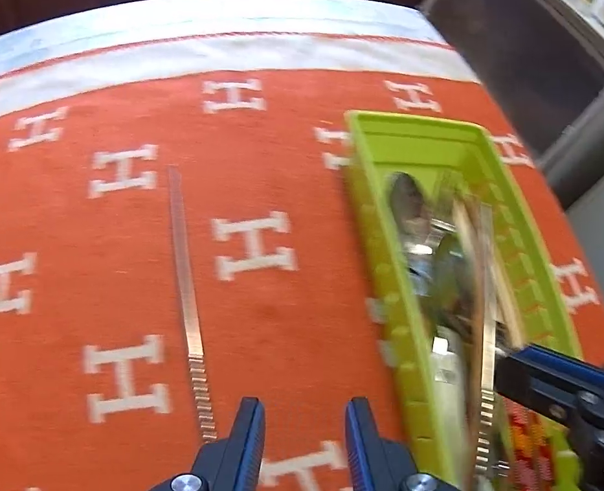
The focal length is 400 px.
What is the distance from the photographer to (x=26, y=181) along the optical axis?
9.97 inches

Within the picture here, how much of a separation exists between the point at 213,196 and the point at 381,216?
4.56 inches

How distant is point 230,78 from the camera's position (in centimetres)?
33.8

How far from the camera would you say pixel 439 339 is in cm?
23.1

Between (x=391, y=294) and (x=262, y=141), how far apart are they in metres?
0.156

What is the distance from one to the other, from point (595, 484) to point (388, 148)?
0.262m

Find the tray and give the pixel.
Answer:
(382, 166)

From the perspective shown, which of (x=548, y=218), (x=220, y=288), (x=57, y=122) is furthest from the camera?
(x=548, y=218)

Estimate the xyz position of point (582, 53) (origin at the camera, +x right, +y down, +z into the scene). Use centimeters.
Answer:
(48.9, -36.4, 51.7)

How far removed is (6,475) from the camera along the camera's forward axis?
0.154 meters

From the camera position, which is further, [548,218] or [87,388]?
[548,218]

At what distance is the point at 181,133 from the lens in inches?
11.64

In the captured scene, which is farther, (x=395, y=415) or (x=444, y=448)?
(x=395, y=415)

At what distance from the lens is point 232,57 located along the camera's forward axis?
35.6cm

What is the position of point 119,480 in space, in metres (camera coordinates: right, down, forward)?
(-0.099, 0.122, 0.169)

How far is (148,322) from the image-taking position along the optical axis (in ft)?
0.716

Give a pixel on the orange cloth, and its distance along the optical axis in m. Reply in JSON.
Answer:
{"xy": [26, 205], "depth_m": 0.243}

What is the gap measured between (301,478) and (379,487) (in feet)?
0.453

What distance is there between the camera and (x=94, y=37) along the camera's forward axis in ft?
1.184
